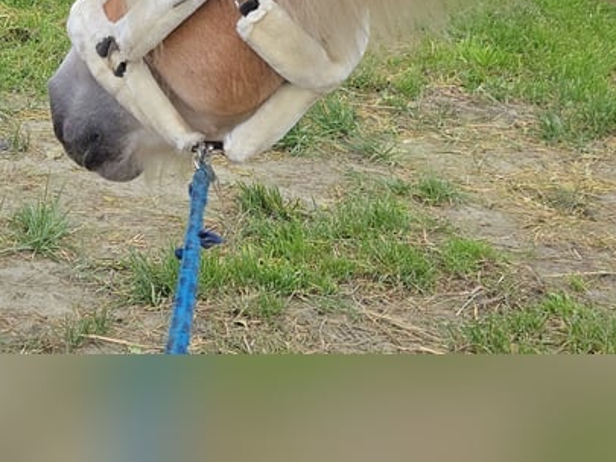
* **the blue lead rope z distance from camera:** 2.05m
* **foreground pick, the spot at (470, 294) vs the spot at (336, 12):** The spot at (336, 12)
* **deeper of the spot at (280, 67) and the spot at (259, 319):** The spot at (259, 319)
